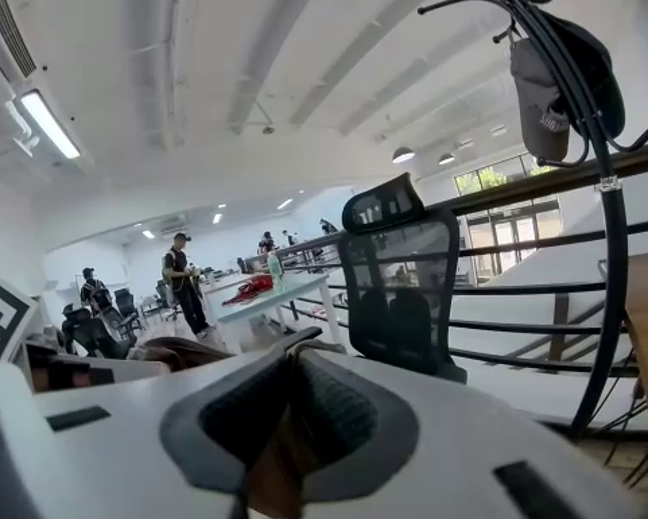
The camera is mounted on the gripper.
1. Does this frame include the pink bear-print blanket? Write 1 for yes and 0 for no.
0
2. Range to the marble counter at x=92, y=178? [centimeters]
I can't tell, because I don't see any marble counter.
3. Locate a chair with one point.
x=406, y=297
